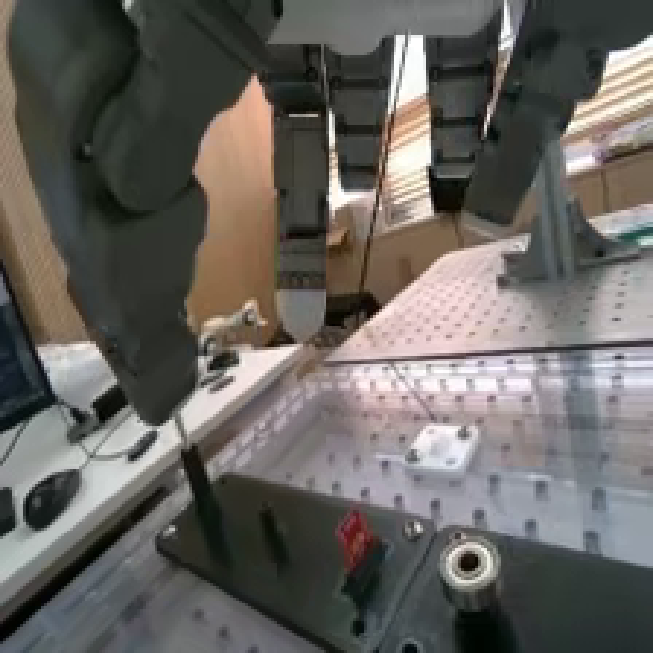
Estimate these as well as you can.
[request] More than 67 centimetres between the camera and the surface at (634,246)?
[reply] no
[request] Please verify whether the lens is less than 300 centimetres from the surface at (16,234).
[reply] yes
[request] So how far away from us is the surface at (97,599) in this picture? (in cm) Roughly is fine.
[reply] ~27 centimetres
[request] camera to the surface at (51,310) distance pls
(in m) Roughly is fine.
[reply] ~2.16 metres
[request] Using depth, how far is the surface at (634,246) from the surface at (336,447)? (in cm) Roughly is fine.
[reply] ~38 centimetres
